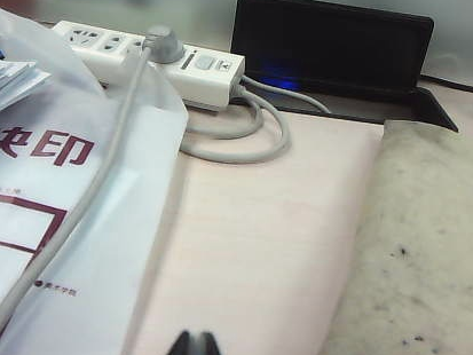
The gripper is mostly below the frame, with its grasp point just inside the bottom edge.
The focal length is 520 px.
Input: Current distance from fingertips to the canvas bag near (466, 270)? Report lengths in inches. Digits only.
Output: 9.3
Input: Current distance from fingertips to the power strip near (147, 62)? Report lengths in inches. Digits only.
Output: 15.8
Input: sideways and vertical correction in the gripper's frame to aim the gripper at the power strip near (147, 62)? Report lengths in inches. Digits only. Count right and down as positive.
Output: [-3.4, 3.7]
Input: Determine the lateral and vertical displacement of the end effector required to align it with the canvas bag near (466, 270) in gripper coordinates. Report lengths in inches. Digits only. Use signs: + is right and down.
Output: [5.1, 5.0]
